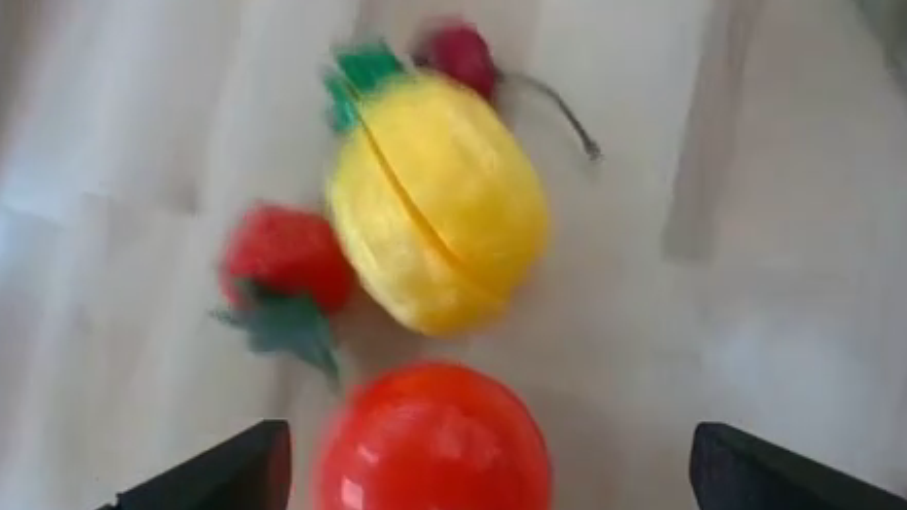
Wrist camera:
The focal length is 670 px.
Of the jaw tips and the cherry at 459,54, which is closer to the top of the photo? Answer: The cherry at 459,54
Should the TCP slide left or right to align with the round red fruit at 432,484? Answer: Left
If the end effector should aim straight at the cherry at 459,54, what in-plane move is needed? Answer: 0.4 cm left / 6.5 cm up
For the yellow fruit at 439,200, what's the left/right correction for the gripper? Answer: 0.9 cm left
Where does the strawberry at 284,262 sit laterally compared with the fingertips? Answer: 4.6 cm left
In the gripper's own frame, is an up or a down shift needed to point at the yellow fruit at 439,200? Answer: Up
